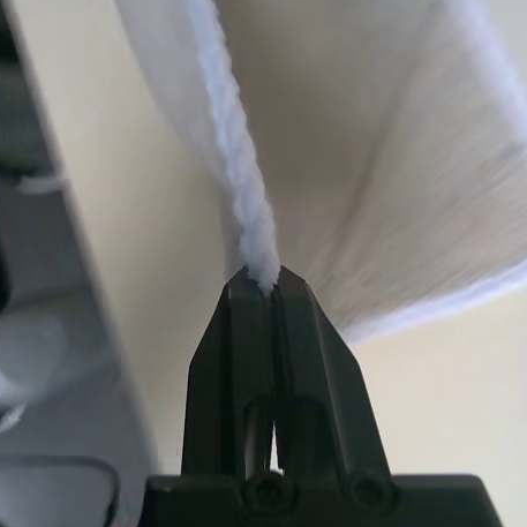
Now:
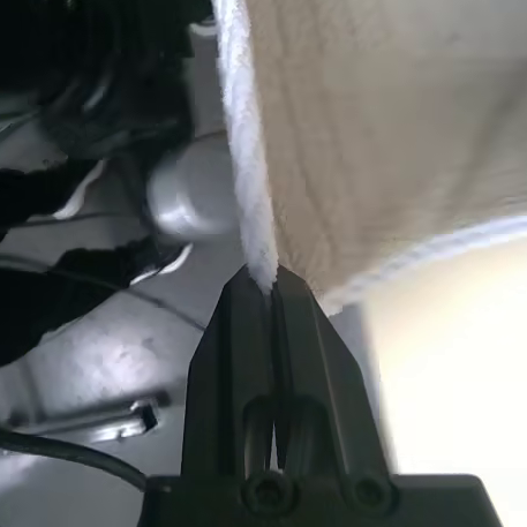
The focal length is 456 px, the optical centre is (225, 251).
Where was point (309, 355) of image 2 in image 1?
on the gripper
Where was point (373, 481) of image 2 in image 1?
on the gripper
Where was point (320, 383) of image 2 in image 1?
on the gripper
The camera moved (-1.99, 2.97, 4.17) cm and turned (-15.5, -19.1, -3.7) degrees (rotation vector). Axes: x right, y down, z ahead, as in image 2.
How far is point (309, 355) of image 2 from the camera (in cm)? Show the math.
Same point in image 1: it moves with the camera, so can't triangulate
Depth ≈ 8.6 cm
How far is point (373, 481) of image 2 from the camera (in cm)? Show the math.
Same point in image 1: it moves with the camera, so can't triangulate
Depth ≈ 6.3 cm
